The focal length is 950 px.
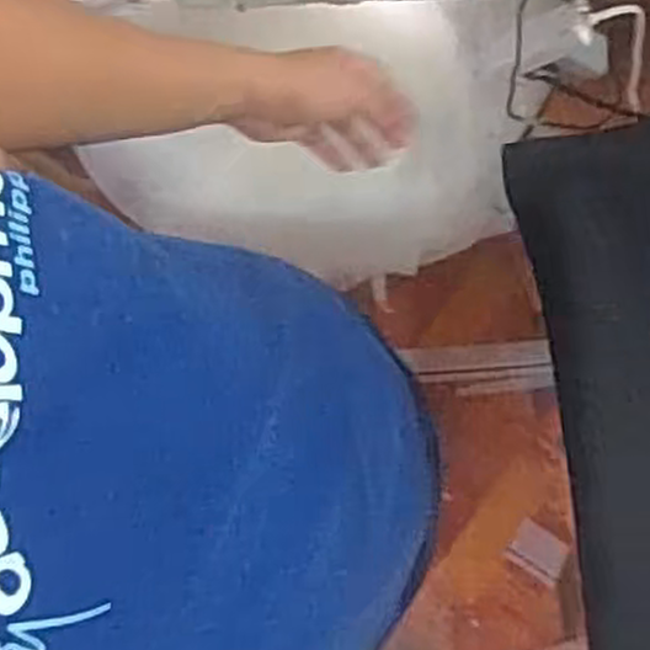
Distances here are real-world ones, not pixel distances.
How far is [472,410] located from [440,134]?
557mm

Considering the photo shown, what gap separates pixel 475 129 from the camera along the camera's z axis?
1.041 metres

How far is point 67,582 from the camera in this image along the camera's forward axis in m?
0.278

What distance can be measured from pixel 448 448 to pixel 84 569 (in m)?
1.231

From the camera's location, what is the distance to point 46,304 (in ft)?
0.975

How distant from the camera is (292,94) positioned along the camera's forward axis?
628 mm

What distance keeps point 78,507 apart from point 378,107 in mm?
467

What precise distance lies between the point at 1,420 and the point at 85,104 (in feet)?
1.091

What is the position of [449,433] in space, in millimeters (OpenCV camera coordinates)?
(193, 165, 1478)

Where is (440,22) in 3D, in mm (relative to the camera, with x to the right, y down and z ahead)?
(124, -326, 992)

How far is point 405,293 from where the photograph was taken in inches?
58.05

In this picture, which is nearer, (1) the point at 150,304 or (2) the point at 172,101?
(1) the point at 150,304

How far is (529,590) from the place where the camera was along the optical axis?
145.2 centimetres

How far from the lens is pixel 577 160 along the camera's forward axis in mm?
602

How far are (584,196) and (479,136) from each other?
1.497ft

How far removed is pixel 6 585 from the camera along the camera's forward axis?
258 mm

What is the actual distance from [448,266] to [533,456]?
0.317 meters

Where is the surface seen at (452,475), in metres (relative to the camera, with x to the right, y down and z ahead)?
(0.196, 0.228, 1.482)

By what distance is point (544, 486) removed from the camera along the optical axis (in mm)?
1465
